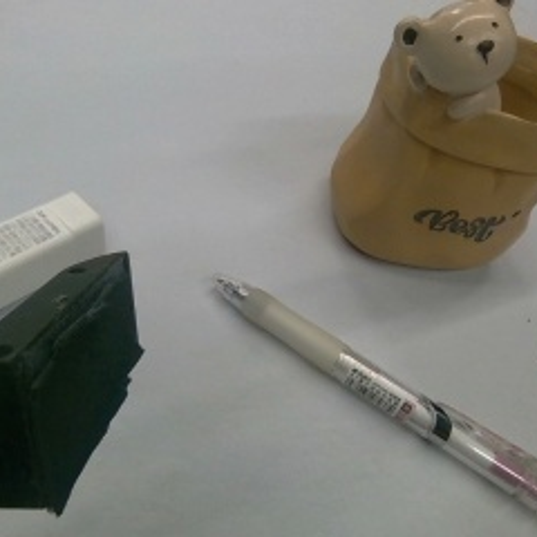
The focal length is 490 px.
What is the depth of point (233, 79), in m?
0.275
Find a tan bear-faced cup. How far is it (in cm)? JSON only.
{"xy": [486, 112], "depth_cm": 15.0}
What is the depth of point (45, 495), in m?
0.067
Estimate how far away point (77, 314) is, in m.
0.075
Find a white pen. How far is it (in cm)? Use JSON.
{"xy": [520, 473], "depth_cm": 15.2}
